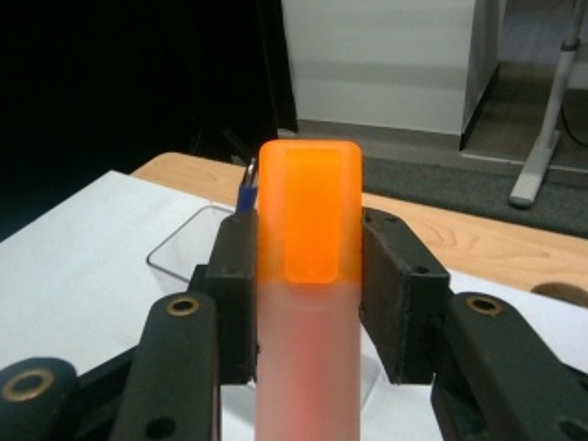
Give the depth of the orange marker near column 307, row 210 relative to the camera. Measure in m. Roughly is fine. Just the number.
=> 0.1
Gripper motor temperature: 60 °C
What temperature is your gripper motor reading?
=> Your gripper motor is reading 60 °C.
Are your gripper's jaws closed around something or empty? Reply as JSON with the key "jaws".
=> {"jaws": "closed around something"}
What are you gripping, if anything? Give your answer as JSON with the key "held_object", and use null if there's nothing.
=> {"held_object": "orange-capped object with a translucent pinkish body"}
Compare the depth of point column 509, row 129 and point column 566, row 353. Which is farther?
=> point column 509, row 129
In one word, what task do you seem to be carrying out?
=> Placing
